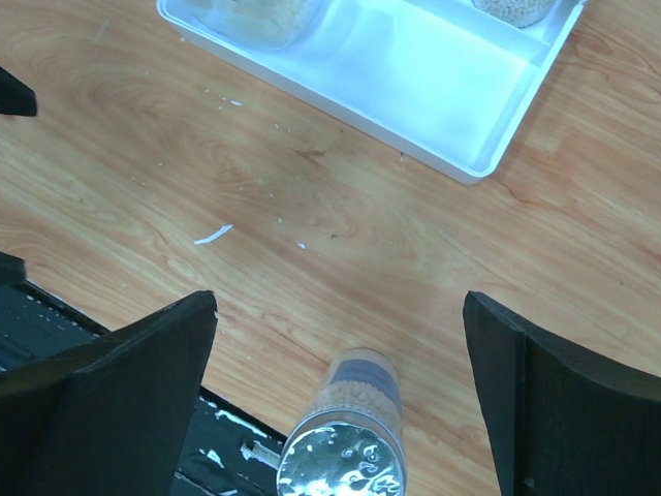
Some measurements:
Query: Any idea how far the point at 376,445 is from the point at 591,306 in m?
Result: around 0.220 meters
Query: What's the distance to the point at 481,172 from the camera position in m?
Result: around 0.297 meters
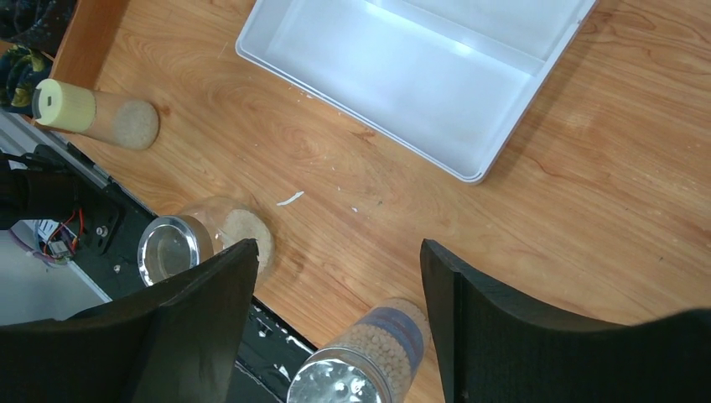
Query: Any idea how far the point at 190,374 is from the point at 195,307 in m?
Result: around 0.016 meters
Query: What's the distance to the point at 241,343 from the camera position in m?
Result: around 0.387 meters
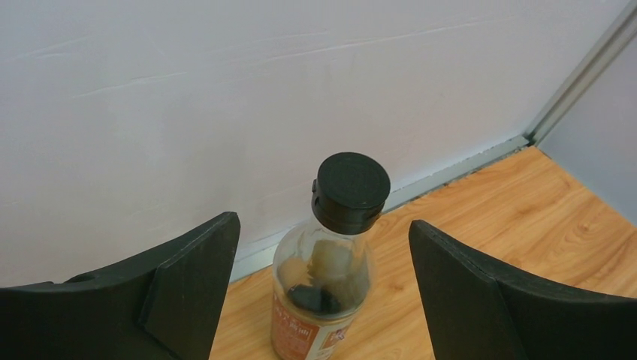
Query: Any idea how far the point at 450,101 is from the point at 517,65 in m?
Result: around 0.116 meters
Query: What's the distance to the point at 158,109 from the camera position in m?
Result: around 0.194 meters
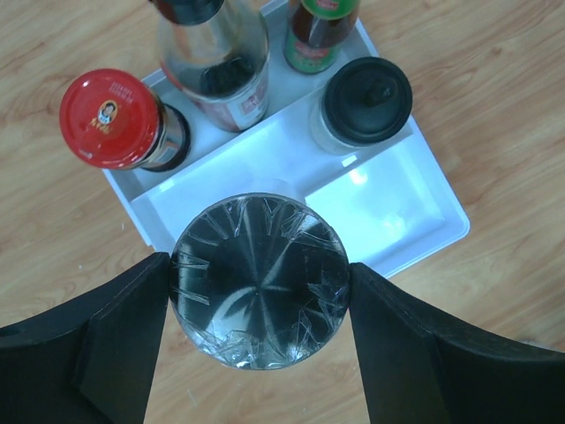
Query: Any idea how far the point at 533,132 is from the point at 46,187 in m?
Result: around 0.503 meters
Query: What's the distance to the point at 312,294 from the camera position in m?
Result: around 0.142 meters
